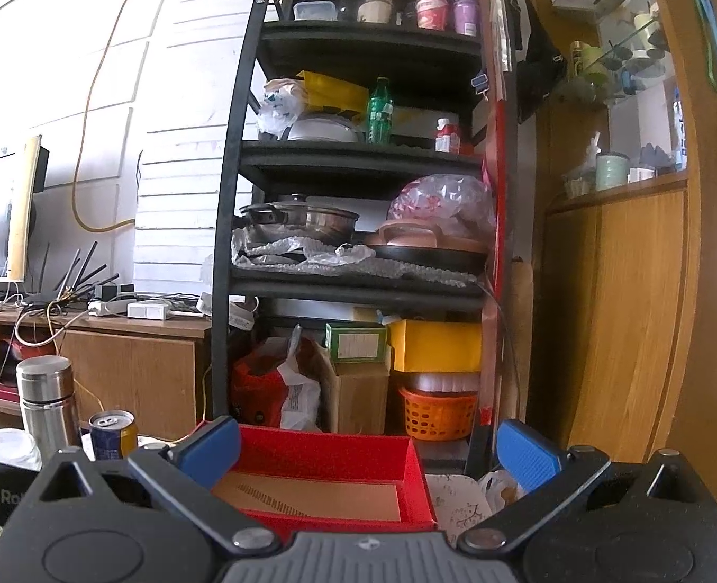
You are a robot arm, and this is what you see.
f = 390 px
Say the depth of point (303, 511). Tell me briefly.
Somewhere near 39.2 cm.
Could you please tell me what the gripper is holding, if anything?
The gripper does not appear to be holding anything, as its blue-padded fingers are wide open.
Between the red box at (324, 465) and the black shelf rack at (357, 287), what's closest to the camera? Tell me briefly.
The closer one is the red box.
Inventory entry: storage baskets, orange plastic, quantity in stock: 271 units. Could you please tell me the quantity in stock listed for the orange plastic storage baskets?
The listed quantity in stock is 271 units.
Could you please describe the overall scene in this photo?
A tall black shelf rack stands against a white wall, holding cookware, bottles, bags and boxes, with a wooden cabinet on either side. In front of it is an open red box, near a metallic flask and a drink can. The dark gripper with blue pads is visible along the bottom of the view.
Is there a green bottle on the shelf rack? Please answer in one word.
Yes
Would point (203, 473) be more than 13 cm from the camera in this shot?
Nope
